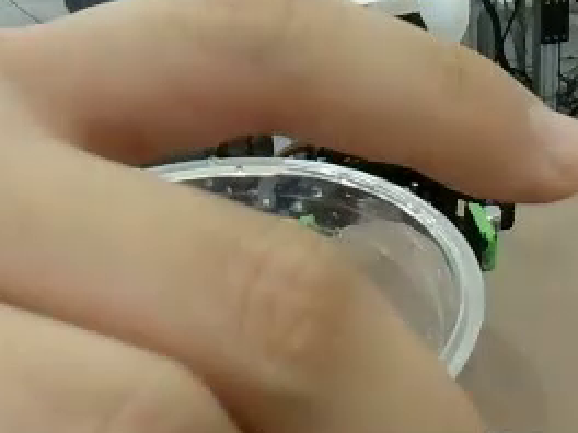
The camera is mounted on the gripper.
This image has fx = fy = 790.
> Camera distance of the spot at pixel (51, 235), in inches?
3.2 in
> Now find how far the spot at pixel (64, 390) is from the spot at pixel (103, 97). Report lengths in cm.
4.3 cm
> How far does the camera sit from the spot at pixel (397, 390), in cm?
8.9 cm
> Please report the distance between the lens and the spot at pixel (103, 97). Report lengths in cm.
10.0 cm
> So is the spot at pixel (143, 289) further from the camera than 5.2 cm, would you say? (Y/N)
Y
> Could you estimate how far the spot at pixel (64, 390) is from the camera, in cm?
7.2 cm
